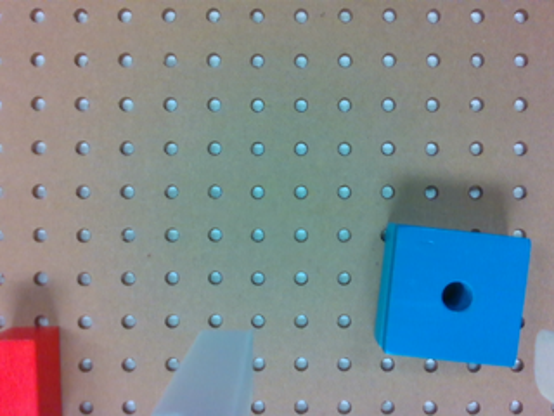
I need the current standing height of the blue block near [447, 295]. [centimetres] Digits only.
3.1
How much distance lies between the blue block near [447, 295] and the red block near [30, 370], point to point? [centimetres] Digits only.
23.1
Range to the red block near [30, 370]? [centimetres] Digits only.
28.4
